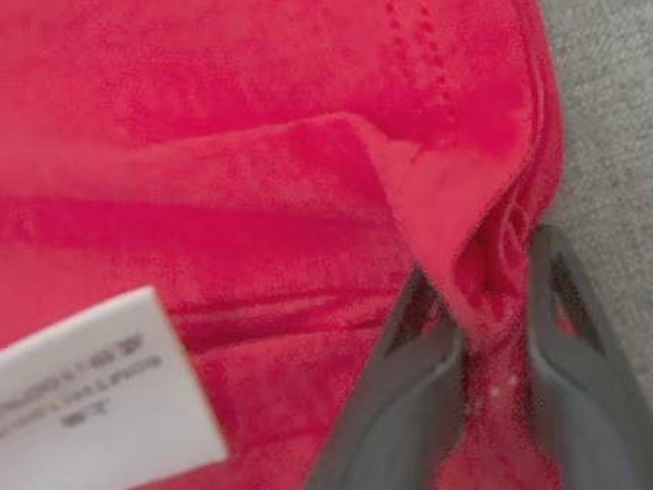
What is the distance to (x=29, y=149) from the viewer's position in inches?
4.66

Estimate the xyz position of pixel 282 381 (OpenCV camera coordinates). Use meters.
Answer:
(-0.005, 0.019, 0.108)

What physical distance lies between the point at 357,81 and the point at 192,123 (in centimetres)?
2.6

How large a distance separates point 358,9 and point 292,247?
0.035 meters

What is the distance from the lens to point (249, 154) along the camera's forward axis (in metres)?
0.105

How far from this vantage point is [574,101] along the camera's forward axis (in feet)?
0.314

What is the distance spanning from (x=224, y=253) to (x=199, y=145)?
0.052 feet

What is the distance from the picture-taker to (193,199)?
0.361 feet

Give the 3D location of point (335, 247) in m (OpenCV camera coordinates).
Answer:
(0.001, 0.000, 0.105)

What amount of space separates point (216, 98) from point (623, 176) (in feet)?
0.192

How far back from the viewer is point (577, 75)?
0.314 feet

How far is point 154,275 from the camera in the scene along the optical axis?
4.48 inches

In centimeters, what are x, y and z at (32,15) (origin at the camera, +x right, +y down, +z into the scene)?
(-4.2, -3.4, 11.6)

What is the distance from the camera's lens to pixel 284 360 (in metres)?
0.107

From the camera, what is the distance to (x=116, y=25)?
11.2 centimetres

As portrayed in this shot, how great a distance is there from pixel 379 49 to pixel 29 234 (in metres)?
0.061

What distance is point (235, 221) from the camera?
110 mm
